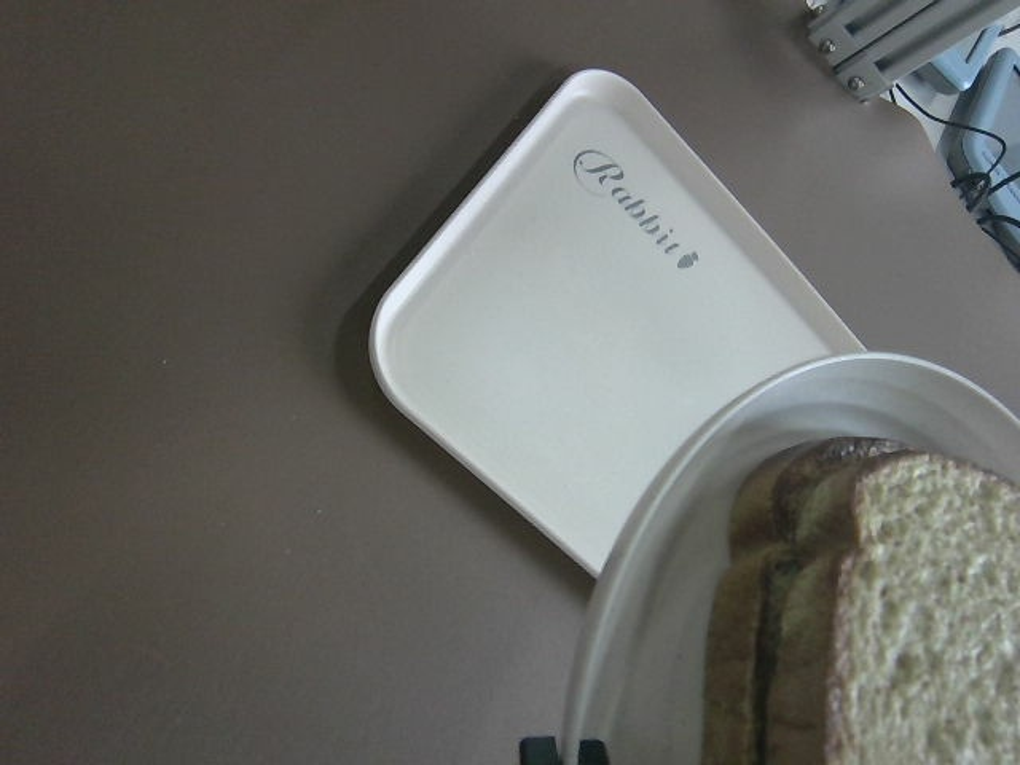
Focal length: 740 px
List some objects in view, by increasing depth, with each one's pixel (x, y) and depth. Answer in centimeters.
- bread slice: [867, 606], 15.0 cm
- white rectangular tray: [600, 294], 37.1 cm

